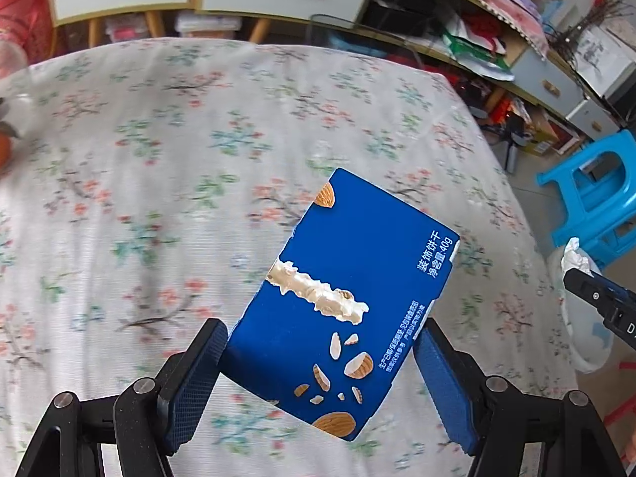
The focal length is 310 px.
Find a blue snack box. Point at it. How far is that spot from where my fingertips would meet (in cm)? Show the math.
Where the fingertips would meet: at (323, 323), depth: about 13.1 cm
Blue snack box: at (352, 288), depth: about 9.9 cm
Forward = object depth - fingertip depth = 9.9 - 13.1 = -3.2 cm
Right of the fingertips: about 1.0 cm
Down from the fingertips: about -2.0 cm
Straight-line distance = sqrt(forward^2 + right^2 + down^2) = sqrt((-3.2)^2 + 1.0^2 + (-2.0)^2) = 3.9 cm
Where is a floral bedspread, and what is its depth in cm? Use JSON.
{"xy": [174, 163], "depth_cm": 18.5}
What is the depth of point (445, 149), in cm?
28.1
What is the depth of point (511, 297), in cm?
22.7
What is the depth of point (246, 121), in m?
0.220
